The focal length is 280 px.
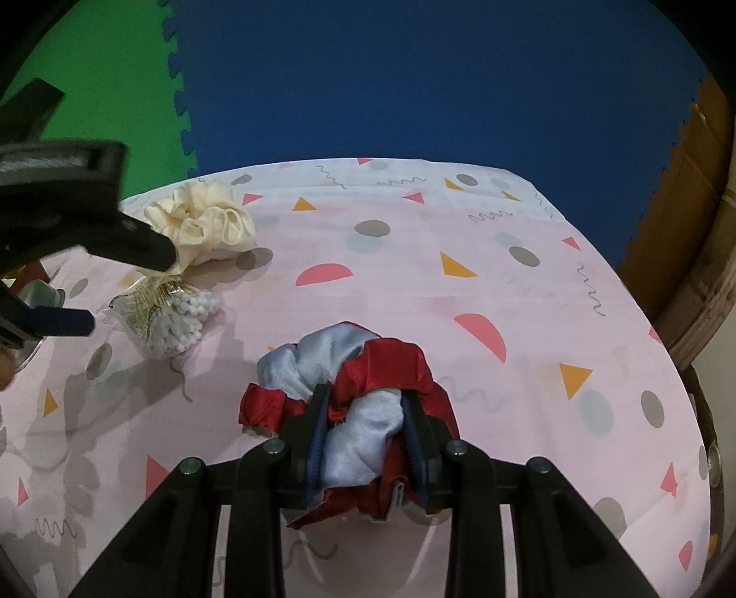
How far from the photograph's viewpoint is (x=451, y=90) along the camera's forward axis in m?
0.30

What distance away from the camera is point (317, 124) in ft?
1.12

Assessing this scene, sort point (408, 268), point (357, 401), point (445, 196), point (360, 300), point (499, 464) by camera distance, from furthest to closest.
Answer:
point (445, 196) → point (408, 268) → point (360, 300) → point (357, 401) → point (499, 464)

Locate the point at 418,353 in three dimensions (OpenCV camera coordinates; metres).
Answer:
(0.023, 0.015, 0.116)

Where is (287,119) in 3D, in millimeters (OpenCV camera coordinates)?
(-110, -290, 330)

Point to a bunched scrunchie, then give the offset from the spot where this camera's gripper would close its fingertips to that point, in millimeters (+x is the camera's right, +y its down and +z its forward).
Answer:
(368, 391), offset (1, -9, -27)

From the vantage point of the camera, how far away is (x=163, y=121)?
292 millimetres

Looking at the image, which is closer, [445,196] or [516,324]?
[516,324]

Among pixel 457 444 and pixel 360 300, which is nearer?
pixel 457 444

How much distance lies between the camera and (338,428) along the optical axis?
0.10 m

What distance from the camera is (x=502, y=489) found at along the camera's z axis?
0.06 m

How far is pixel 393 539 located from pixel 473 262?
19.8cm

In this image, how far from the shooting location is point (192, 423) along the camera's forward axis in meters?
0.12

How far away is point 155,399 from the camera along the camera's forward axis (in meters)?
0.13

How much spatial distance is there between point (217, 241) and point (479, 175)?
0.37 metres

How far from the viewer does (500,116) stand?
0.32 metres

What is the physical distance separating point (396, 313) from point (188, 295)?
131mm

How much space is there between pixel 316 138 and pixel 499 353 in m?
0.38
